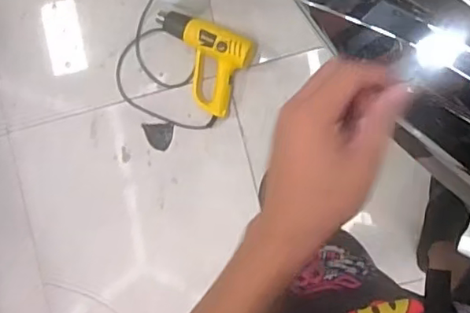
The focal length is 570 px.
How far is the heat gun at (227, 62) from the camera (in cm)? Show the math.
Endpoints: (157, 19), (252, 61)
Actual size ≈ 25.2 cm
Size in the image = √((252 − 157)² + (61 − 19)²) = 104 px
Distance from the camera = focal length × actual size / size in the image = 570 × 25.2 / 104 = 138.1 cm
